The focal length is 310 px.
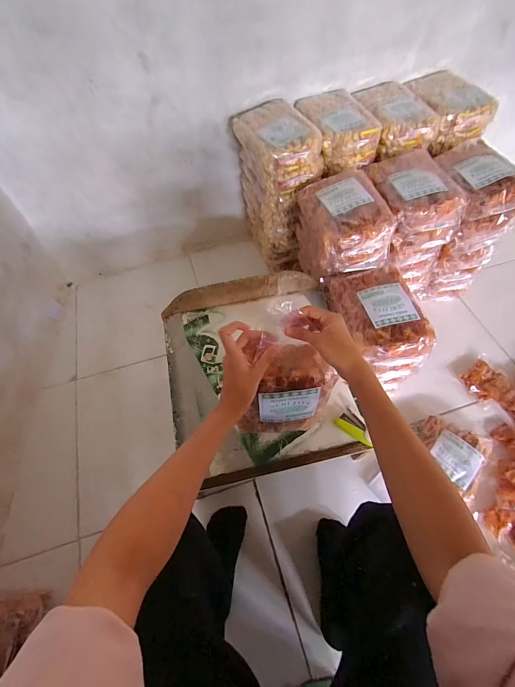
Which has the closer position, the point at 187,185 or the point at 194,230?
the point at 187,185

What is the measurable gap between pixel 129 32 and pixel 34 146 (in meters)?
0.344

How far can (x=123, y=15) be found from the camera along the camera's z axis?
24.91 inches

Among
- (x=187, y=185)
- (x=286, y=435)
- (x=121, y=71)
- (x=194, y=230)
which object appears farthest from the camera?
(x=194, y=230)

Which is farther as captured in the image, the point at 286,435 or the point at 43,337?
the point at 43,337

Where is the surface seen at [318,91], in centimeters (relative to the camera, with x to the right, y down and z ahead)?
(17.0, -70.1, 85.9)

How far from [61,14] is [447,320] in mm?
1182

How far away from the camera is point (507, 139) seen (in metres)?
1.193

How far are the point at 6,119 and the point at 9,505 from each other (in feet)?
2.887

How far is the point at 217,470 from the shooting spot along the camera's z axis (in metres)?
0.577

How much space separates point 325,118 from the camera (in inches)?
30.47

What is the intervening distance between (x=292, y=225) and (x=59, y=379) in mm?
774

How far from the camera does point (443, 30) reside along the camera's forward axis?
87.2 cm

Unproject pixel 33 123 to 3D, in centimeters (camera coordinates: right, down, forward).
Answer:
(-53.0, -52.0, 73.0)

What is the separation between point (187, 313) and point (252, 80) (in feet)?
2.040

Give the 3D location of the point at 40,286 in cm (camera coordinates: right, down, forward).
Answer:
(-64.4, -17.0, 91.6)

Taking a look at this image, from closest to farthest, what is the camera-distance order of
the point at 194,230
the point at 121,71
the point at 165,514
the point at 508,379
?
the point at 165,514 < the point at 121,71 < the point at 508,379 < the point at 194,230

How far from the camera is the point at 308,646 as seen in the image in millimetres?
568

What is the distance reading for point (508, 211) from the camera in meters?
0.703

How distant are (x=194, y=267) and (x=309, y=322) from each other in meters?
0.757

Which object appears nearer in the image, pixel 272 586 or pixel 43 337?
pixel 272 586

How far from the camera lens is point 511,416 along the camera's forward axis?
0.781 metres

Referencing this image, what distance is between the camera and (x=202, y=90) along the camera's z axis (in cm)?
77.5
